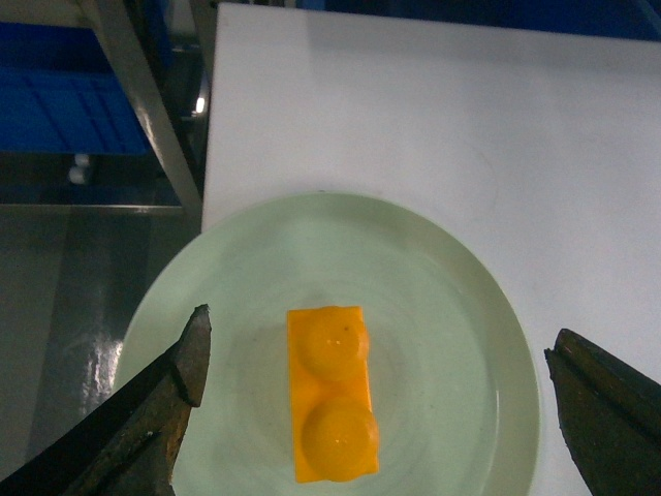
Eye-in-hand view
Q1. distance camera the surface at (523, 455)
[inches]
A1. 7

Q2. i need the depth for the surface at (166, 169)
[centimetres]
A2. 59

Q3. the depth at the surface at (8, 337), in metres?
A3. 0.83

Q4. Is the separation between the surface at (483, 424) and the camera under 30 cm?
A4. yes

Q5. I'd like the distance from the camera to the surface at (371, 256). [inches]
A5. 9

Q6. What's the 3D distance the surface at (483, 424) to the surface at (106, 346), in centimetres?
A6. 85

